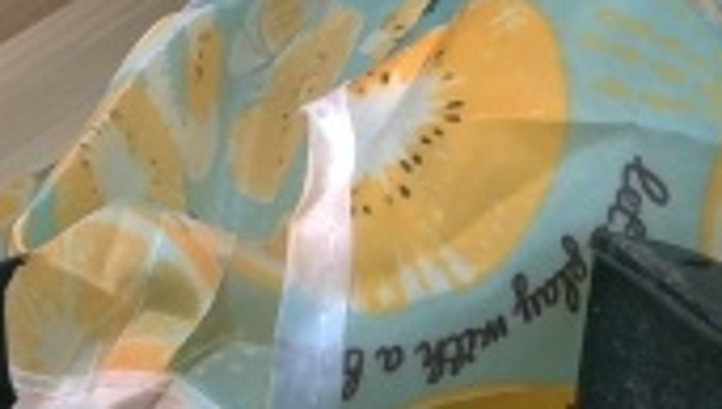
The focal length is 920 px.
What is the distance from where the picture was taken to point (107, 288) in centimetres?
11.7

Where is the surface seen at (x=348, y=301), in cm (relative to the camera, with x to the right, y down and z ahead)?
(-0.2, 1.3, 12.1)

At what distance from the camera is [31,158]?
25.7 centimetres

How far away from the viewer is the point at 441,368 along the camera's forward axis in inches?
4.79

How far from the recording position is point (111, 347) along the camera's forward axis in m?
0.117

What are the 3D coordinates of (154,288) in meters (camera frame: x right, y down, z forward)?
(-0.028, 0.012, 0.123)

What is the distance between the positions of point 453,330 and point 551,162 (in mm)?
28

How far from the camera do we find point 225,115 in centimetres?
20.2

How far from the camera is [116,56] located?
0.957ft

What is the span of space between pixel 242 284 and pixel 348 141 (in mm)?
28

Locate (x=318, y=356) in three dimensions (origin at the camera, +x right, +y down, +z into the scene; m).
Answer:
(-0.006, 0.020, 0.119)

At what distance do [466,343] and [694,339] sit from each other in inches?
1.25

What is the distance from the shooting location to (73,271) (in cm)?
11.7

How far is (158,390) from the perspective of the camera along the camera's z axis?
125 millimetres

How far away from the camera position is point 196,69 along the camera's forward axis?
0.636ft
